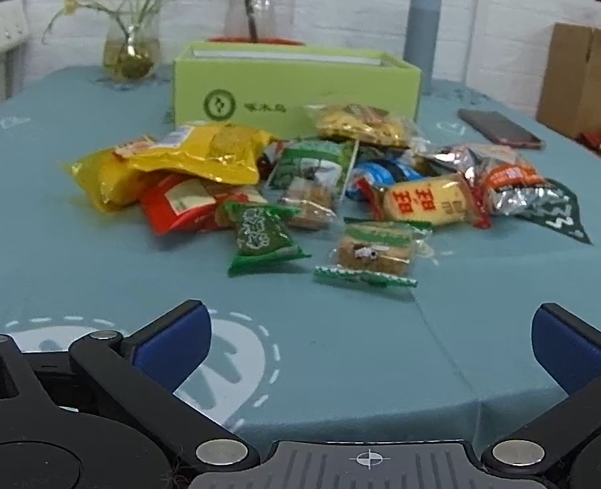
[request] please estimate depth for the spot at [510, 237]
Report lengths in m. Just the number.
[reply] 0.394
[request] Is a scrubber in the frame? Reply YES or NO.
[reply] NO.
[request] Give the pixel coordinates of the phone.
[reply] [500, 129]
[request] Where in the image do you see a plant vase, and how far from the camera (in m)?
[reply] [132, 48], 0.800 metres
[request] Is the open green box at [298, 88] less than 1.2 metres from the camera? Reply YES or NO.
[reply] YES.
